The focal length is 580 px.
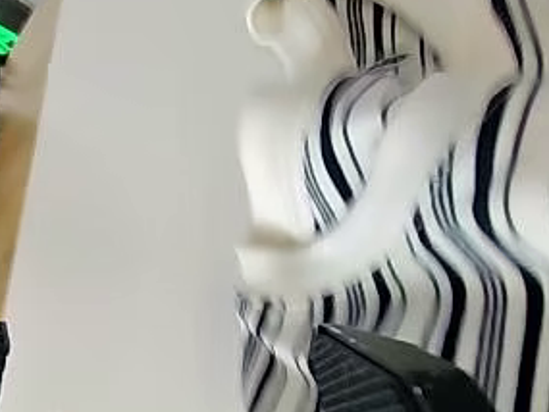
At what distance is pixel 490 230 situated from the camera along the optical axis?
145 mm

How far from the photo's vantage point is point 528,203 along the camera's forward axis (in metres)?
0.140

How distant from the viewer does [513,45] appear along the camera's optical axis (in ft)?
0.521

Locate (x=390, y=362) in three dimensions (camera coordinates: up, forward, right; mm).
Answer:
(-21, 78, 15)

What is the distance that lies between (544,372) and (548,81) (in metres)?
0.065

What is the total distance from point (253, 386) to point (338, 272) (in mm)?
43

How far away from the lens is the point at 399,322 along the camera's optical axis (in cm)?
15.4

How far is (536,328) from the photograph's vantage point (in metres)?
0.132

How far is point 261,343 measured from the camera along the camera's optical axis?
17.8cm

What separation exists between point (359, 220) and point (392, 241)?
0.40 inches

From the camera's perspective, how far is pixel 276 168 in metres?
0.178

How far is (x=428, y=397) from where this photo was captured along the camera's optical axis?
6.9cm

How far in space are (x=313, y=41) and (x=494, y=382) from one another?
12.6 cm

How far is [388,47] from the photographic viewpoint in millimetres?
191

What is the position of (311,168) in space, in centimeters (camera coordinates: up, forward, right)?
(1.0, 17.0, 1.0)

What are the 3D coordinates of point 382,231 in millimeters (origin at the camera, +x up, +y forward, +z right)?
(-7, 163, 28)
